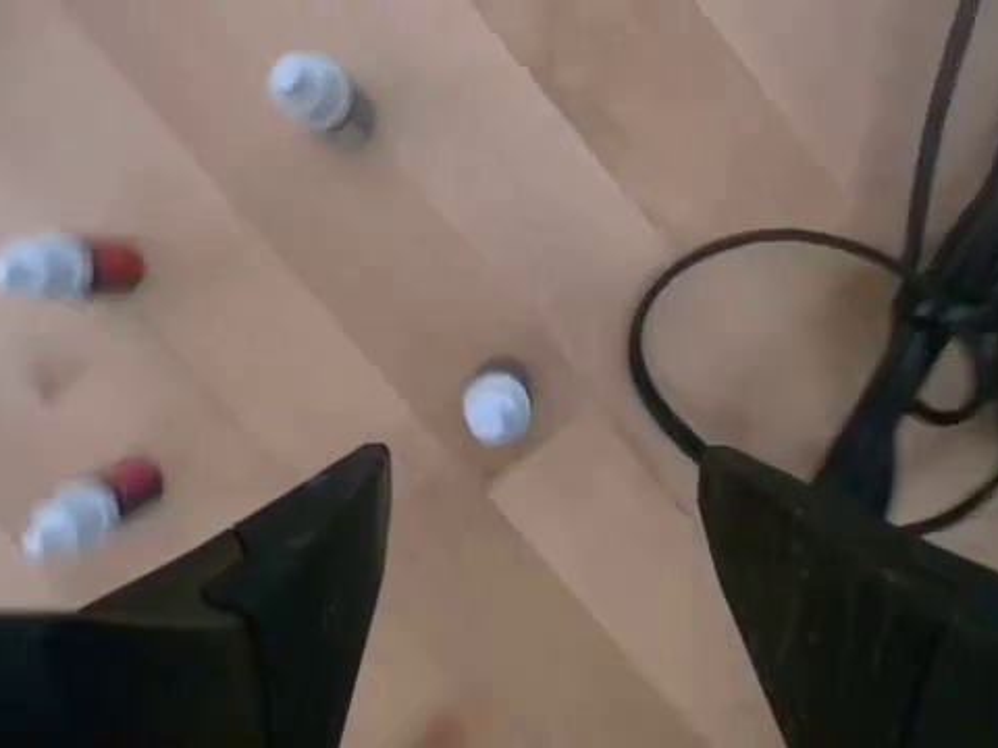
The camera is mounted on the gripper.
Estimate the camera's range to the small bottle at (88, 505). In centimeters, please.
The depth is 19cm.
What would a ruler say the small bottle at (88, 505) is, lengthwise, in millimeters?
Around 47mm long.
